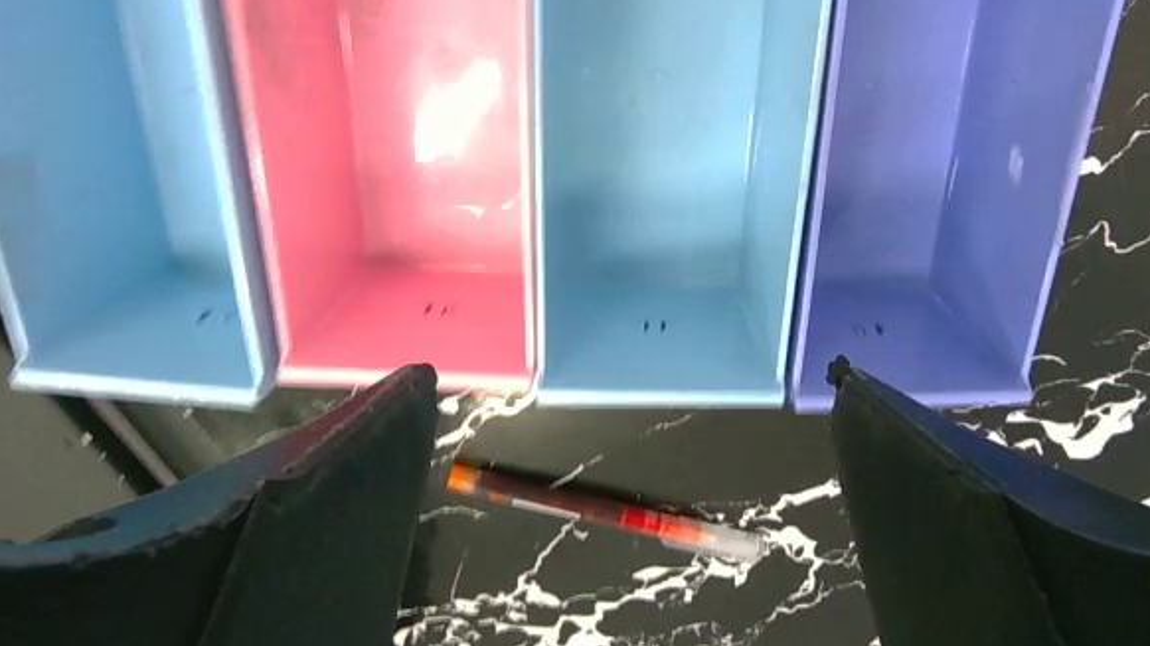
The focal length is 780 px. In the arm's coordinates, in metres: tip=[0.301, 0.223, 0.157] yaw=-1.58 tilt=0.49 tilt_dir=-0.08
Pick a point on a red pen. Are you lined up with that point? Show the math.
Red pen: pixel (599, 510)
Spot straight below the gripper: (615, 190)
Offset right in the picture ≈ -0.009 m
Offset up in the picture ≈ -0.144 m
Picture right, in the arm's axes = (cos(yaw), sin(yaw)) = (cos(-1.58), sin(-1.58)) = (-0.009, -1.000)
Picture up, in the arm's axes = (-sin(yaw), cos(yaw)) = (1.000, -0.009)
Move = offset right × picture right + offset up × picture up = -0.009 × (-0.009, -1.000) + (-0.144) × (1.000, -0.009) = (-0.144, 0.010) m
Target = tip + move = (0.301, 0.223) + (-0.144, 0.010) = (0.157, 0.233) m
Distance to move = √((-0.144)² + 0.010²) = 0.144 m
Lined up (within 0.02 m)? 0.144 ≥ 0.02, so no
